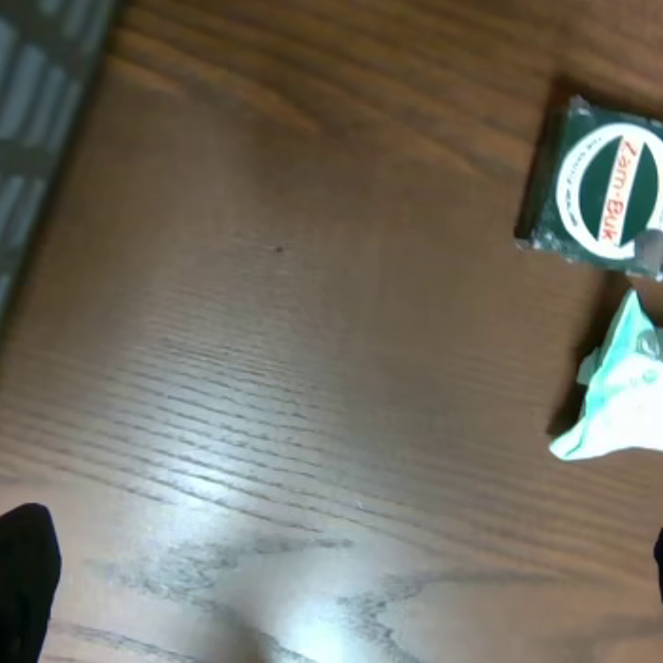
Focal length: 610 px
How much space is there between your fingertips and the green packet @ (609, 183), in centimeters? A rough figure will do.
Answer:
22
